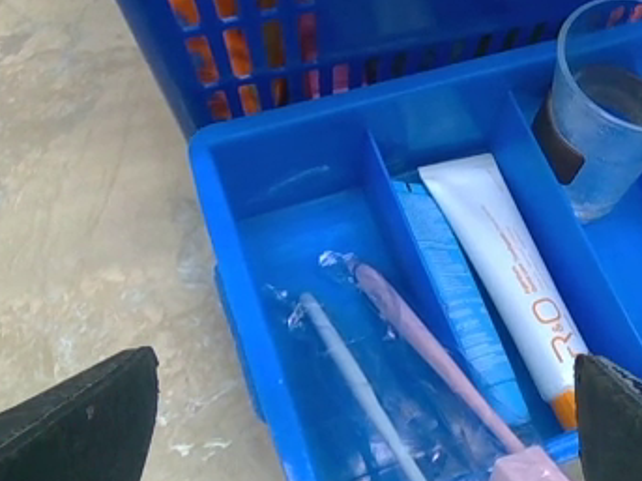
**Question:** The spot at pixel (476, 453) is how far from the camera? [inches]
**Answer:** 11.0

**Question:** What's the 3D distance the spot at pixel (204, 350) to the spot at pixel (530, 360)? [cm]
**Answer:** 17.0

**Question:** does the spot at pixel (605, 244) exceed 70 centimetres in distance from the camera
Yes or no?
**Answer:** No

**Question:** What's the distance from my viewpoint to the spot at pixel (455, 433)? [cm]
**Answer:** 29.5

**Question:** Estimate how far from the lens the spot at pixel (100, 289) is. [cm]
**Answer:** 40.8

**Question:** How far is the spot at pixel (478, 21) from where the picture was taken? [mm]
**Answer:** 355

